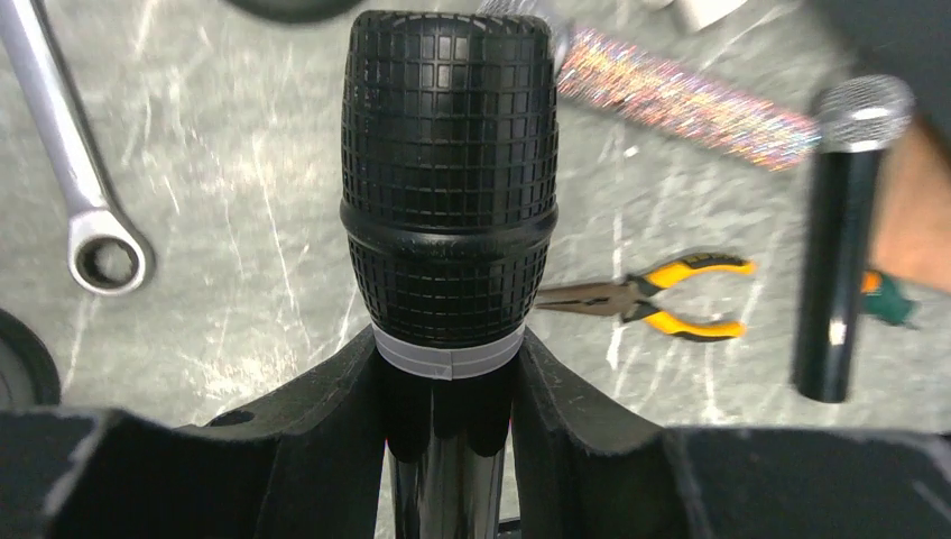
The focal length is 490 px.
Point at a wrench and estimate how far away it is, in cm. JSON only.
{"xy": [100, 227], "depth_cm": 24.6}
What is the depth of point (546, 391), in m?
0.090
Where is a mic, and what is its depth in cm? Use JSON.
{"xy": [628, 83], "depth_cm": 27.4}
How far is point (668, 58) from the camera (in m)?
0.319
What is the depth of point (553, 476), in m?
0.065
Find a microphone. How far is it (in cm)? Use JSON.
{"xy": [862, 117], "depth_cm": 31.4}
